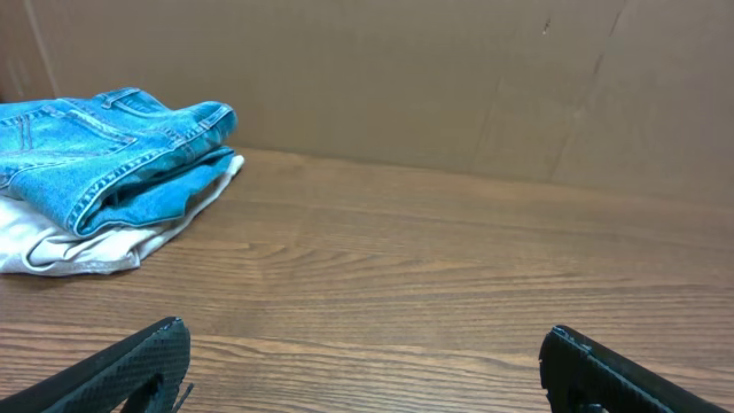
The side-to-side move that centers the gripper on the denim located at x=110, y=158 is 24.1 centimeters to the left.
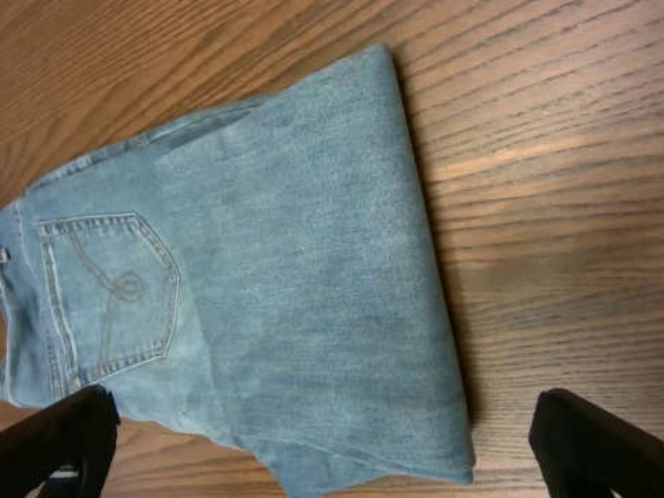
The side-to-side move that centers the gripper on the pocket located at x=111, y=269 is 17.1 centimeters to the left.
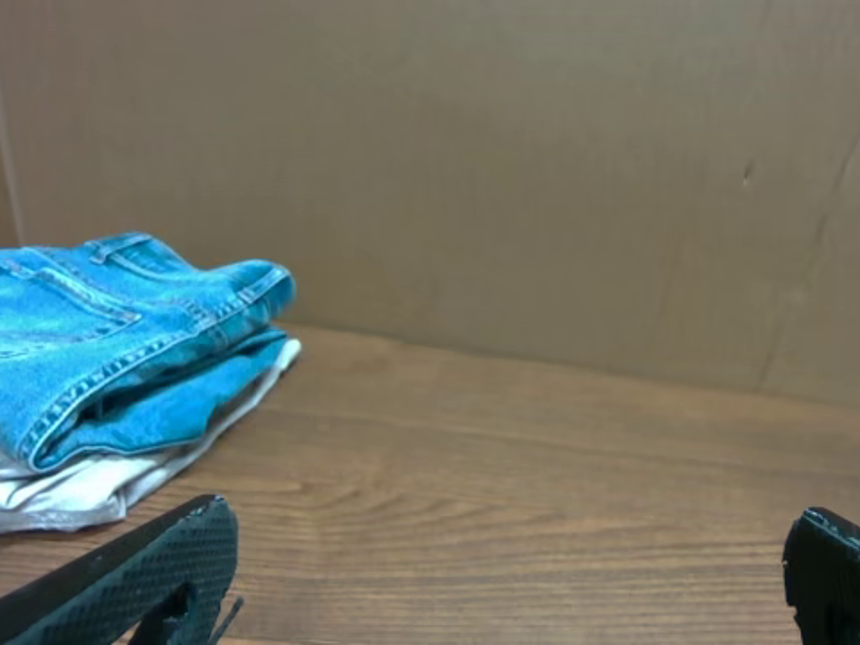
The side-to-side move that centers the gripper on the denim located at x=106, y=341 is 26.2 centimeters to the left.
